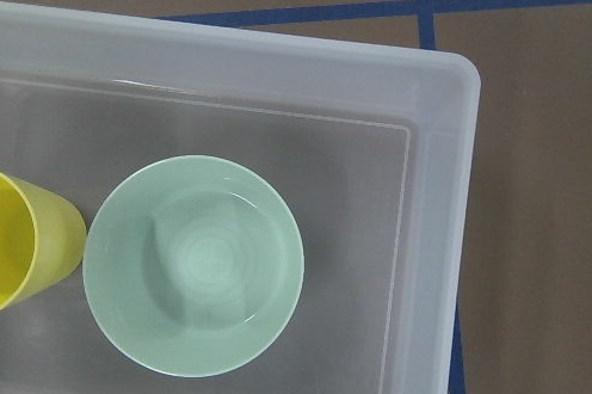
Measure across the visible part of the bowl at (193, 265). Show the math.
Real size ≈ 11.9 cm
Opposite edges: (193, 155), (193, 376)
Size in the image = 376 - 155 = 221 px
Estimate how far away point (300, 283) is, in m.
0.30
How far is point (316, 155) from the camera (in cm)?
35.2
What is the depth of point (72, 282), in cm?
34.7
